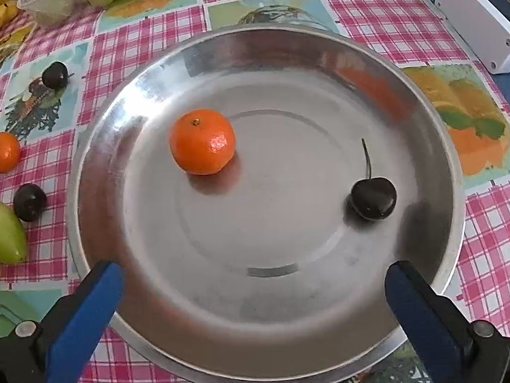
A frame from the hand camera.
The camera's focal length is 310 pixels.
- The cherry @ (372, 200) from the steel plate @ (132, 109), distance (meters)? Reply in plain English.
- Measured in 3D, the distance from the cherry @ (372, 200) to the steel plate @ (132, 109) is 0.169 meters.
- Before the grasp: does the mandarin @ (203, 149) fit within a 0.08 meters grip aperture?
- yep
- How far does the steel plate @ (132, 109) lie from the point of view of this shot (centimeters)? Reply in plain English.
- The steel plate @ (132, 109) sits 20.5 centimeters from the camera.
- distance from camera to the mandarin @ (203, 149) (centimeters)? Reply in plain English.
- The mandarin @ (203, 149) appears at a camera distance of 17.5 centimeters.
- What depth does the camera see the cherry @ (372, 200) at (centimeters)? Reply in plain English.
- The cherry @ (372, 200) is at a depth of 16.5 centimeters.
